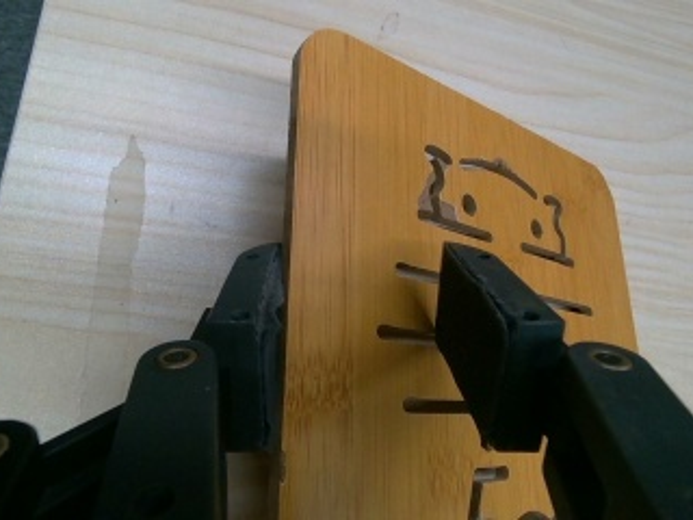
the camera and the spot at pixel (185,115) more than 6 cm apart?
Yep.
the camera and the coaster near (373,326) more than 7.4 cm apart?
Yep.
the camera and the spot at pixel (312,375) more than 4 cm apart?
Yep.
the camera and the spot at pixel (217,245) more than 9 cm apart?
Yep.
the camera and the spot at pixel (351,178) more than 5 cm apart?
Yep.
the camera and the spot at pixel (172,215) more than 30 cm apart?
Nope.
